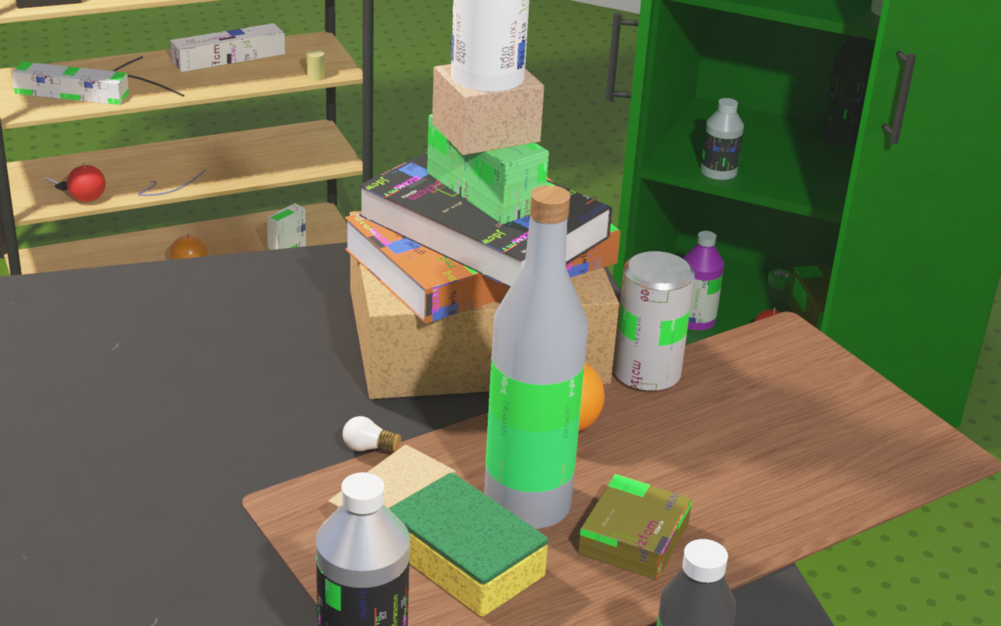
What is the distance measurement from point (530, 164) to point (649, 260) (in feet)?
0.493

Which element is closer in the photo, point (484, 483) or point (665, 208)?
point (484, 483)

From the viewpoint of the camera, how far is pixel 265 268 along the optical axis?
1.672 metres

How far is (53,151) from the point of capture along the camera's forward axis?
10.367 ft

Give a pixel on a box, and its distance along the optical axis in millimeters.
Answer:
(489,174), 1432 millimeters

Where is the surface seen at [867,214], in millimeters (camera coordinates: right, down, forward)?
(516, -138, 2221)

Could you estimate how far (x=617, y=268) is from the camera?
7.560ft

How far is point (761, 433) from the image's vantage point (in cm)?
146.6

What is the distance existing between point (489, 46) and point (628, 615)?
1.639ft

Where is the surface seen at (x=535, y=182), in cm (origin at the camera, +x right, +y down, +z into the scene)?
(3.2, -11.9, 144.2)

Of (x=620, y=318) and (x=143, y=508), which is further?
(x=620, y=318)

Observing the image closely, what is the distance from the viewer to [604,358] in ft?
4.926

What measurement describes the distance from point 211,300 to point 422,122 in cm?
178.3

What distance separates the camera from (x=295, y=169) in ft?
9.057

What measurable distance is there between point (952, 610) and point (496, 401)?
1.131m

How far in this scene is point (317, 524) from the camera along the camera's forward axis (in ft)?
4.357

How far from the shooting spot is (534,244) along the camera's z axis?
47.87 inches

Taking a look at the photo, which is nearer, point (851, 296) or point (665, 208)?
point (851, 296)

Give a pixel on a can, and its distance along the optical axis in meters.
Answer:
(653, 321), 1.463 meters
